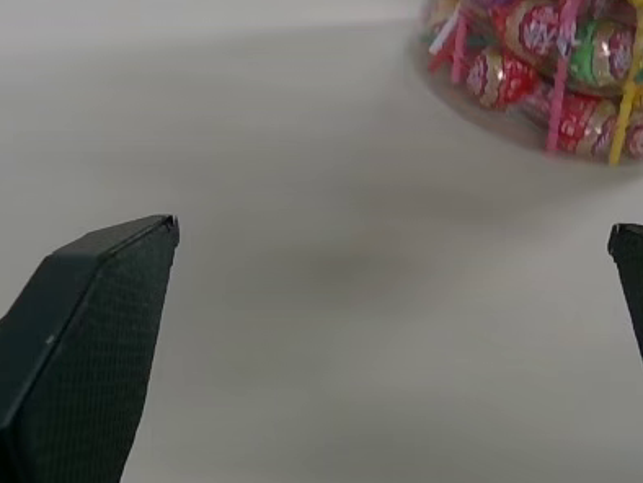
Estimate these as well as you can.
Taking depth into account, the point at 118,363 and the point at 69,392 are 12mm apart.
Comparing how far the point at 87,431 and the point at 390,48 are from the camera, the nearer is the point at 87,431.
The point at 93,434 and the point at 87,431 are 2mm apart.
The point at 139,320 and the point at 123,446 are 16mm apart.
From where the picture was taken, the point at 118,363 is about 79mm away.
For the point at 139,320 versus the point at 69,392, closer to the camera is the point at 69,392.
